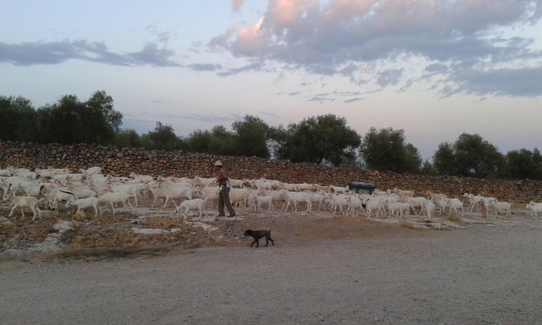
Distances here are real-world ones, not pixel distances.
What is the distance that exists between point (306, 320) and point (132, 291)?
348 centimetres

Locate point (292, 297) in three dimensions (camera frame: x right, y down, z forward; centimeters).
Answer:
(39, 240, 730)

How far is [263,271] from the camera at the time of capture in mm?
9320

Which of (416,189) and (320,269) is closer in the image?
(320,269)

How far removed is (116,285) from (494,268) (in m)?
8.70

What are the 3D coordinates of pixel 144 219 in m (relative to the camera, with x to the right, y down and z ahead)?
(-4.52, 2.04, 14.63)

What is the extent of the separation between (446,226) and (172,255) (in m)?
11.7

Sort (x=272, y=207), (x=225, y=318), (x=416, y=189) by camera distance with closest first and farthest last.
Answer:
(x=225, y=318)
(x=272, y=207)
(x=416, y=189)

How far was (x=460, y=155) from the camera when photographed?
43.6 m

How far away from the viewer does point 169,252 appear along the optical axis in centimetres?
1171

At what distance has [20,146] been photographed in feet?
90.4

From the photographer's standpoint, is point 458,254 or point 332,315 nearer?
point 332,315

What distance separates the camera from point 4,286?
8203mm

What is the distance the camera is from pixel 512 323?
6.20 meters

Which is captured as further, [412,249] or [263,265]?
[412,249]

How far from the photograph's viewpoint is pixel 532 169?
48344 mm

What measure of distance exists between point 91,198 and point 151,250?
13.8 feet

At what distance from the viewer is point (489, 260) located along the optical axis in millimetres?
10867

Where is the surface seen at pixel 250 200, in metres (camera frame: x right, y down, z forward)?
(-0.93, 1.70, 18.23)

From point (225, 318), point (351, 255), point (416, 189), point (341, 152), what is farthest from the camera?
point (341, 152)

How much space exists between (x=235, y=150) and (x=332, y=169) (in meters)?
12.7

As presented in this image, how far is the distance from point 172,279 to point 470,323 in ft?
18.5

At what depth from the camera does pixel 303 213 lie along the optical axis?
18719mm
